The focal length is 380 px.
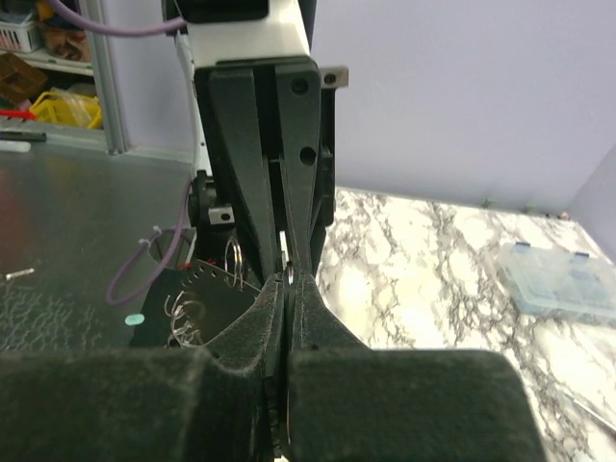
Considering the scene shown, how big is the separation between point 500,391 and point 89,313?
0.555m

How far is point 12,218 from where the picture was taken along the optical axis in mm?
589

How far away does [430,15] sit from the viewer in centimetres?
64.6

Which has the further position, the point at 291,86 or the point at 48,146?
the point at 48,146

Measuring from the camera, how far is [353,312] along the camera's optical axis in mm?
560

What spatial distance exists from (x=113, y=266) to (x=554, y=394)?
0.647 meters

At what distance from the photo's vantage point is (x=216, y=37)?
17.6 centimetres

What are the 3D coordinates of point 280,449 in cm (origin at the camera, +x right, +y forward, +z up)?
(-0.6, 7.5, -4.3)

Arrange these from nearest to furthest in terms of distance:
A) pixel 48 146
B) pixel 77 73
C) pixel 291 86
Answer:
1. pixel 291 86
2. pixel 48 146
3. pixel 77 73

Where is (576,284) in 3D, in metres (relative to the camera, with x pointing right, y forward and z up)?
(0.453, 0.638, -0.087)

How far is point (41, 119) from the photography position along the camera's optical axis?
1935mm

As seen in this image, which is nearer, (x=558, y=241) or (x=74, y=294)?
(x=74, y=294)

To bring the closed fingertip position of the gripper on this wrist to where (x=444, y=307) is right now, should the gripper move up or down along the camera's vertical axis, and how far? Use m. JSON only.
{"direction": "down", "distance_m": 0.097}

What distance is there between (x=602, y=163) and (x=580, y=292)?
0.378m

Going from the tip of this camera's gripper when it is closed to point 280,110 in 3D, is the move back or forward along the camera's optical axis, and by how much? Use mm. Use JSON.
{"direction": "forward", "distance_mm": 29}

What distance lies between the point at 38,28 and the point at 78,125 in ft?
1.731

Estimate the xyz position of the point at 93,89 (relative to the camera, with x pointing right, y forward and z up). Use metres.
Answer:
(-1.225, 2.105, 0.817)

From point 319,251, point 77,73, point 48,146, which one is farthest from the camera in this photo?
point 77,73

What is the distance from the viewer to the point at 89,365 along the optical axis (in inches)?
1.27

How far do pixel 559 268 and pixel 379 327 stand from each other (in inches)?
14.63

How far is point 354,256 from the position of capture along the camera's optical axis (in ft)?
2.136

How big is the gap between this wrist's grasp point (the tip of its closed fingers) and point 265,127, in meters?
0.087

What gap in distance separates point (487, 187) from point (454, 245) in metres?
0.243

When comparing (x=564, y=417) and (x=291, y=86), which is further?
(x=564, y=417)

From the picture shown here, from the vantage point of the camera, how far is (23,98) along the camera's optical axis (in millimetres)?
1875

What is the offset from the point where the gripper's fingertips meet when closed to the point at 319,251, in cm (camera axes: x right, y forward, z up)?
(1.0, 6.8, 0.9)

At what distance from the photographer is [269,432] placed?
6.4 centimetres
